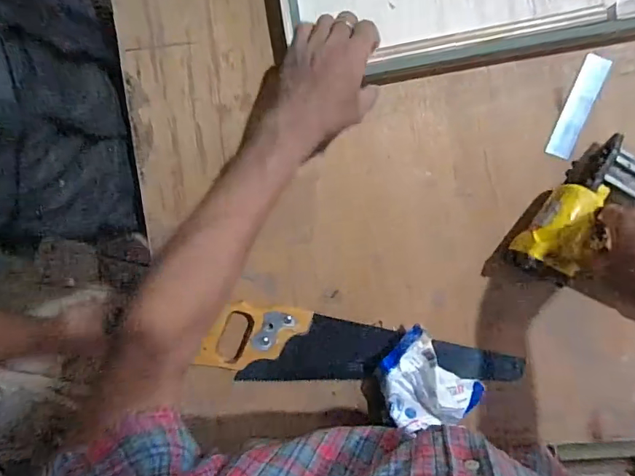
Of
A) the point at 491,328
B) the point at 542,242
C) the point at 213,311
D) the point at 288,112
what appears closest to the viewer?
the point at 213,311

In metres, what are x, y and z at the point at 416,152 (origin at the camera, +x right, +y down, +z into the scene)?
(0.117, -0.102, 0.544)

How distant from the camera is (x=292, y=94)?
0.41 metres

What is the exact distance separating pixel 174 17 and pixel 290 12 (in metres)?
0.14

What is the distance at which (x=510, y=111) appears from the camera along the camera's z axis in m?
0.54

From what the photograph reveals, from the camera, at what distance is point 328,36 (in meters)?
0.43

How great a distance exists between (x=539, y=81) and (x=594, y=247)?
0.648 feet

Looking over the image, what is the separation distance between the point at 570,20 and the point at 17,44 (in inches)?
22.28

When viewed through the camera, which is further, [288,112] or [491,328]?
[491,328]

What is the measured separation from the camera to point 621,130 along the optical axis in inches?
20.76

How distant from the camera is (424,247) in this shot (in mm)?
562

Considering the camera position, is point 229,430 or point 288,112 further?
point 229,430

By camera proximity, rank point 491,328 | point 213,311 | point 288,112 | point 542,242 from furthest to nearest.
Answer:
point 491,328
point 542,242
point 288,112
point 213,311

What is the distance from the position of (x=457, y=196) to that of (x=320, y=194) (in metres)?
0.17

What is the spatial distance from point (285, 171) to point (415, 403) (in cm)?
33.9

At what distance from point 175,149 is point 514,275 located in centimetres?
43.6

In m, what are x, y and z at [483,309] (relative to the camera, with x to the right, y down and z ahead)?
(0.203, 0.089, 0.567)

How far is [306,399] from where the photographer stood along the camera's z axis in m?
0.58

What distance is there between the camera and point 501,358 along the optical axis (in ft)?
1.88

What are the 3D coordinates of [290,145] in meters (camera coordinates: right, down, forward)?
(-0.024, -0.082, 0.396)

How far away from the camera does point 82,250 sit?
21.77 inches

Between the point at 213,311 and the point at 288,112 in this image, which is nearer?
the point at 213,311

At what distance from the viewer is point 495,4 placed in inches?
20.13
